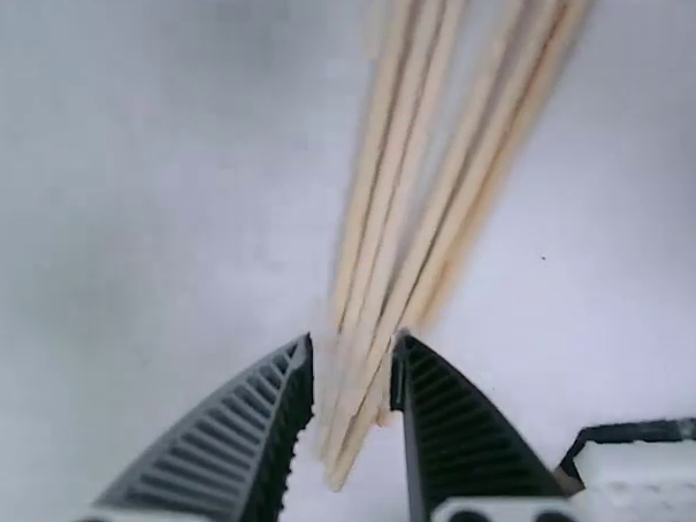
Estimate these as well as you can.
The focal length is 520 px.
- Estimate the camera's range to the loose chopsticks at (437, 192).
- 15.5cm
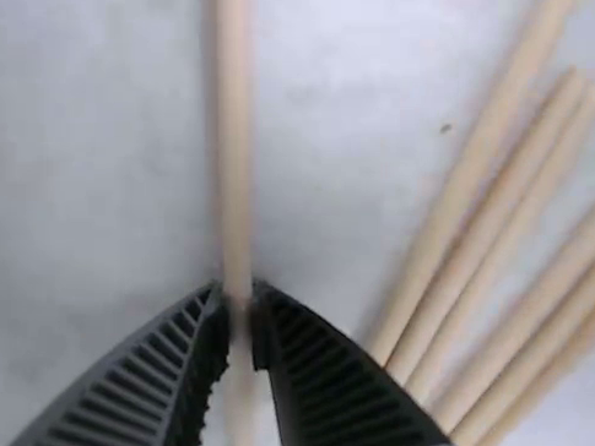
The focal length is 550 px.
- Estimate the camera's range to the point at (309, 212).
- 11.8cm
